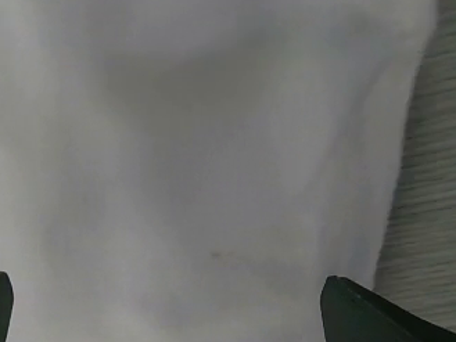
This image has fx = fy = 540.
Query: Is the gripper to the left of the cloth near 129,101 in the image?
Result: no
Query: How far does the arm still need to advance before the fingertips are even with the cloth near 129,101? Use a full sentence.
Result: Counting only the direction the gripper points, the cloth near 129,101 is ahead of the jaw tips by 5cm.
